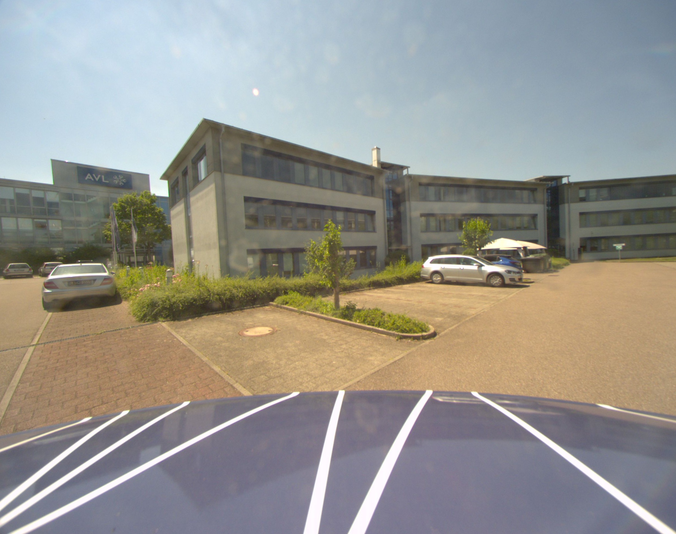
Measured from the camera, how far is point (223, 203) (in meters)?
14.6

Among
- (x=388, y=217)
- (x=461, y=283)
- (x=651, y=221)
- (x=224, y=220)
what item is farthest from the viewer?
(x=651, y=221)

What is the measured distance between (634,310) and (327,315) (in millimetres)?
8153

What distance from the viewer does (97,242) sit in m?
37.9

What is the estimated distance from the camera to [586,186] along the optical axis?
31.8 metres

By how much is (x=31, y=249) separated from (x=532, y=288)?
158ft

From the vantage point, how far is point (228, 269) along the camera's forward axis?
1484 cm

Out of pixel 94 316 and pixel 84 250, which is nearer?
pixel 94 316

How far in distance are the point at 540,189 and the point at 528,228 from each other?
4.97 meters

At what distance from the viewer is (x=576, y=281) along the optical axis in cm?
1342

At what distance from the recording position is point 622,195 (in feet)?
103

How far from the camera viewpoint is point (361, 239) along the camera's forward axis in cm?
2235

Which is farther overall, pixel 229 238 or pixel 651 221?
pixel 651 221

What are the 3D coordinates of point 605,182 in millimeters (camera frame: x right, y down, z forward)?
(33336, -10505, 31479)

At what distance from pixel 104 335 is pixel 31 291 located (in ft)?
50.1

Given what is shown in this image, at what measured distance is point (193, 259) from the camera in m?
19.5

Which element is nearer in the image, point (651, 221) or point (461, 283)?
point (461, 283)

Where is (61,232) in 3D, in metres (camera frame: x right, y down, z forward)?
(-36.20, -4.57, 34.26)

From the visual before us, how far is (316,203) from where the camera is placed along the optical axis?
1907 centimetres

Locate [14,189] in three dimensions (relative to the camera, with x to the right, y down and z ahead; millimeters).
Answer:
(-38709, -9285, 31289)

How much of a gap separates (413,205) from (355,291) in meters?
18.0

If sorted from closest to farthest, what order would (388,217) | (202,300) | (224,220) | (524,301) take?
(202,300)
(524,301)
(224,220)
(388,217)

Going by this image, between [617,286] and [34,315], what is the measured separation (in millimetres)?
21867
